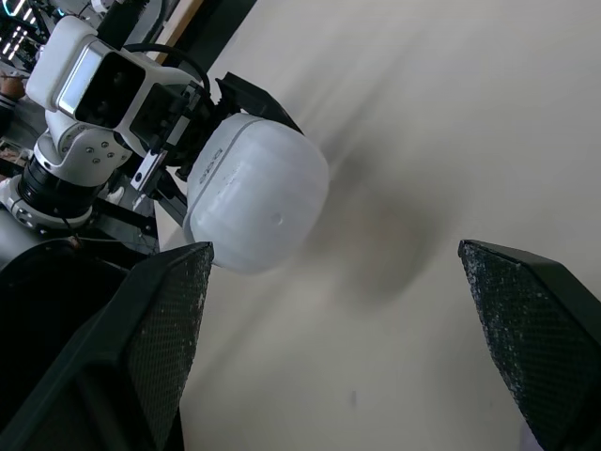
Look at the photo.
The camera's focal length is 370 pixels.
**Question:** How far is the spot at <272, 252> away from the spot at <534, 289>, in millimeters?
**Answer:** About 113 mm apart.

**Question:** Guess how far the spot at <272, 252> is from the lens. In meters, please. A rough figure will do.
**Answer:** About 0.17 m from the camera.

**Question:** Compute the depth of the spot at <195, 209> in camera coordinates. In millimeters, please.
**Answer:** Roughly 168 mm from the viewpoint.

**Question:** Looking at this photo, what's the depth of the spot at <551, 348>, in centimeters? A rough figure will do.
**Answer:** I'd say 7 cm.

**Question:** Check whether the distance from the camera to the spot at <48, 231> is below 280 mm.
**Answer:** No

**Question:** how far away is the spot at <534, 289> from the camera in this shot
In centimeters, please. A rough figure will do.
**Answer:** About 7 cm from the camera.

